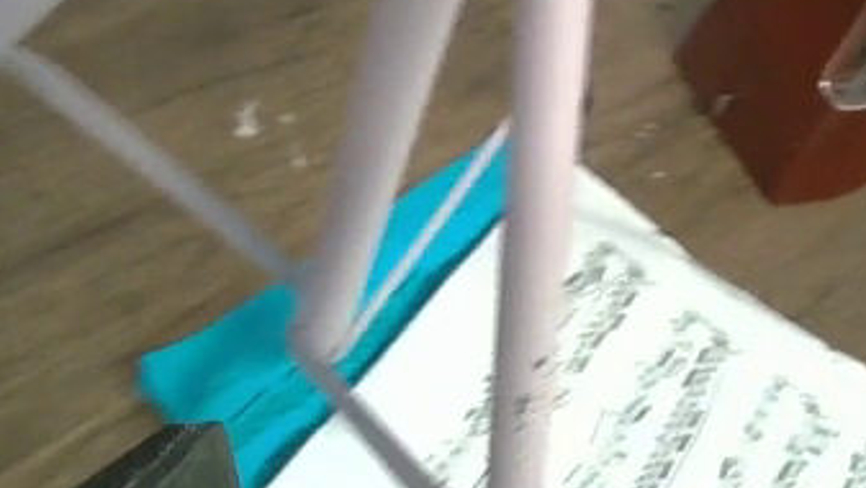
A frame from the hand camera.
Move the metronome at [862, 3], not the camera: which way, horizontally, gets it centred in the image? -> left
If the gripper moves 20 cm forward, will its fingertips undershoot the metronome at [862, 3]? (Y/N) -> Y
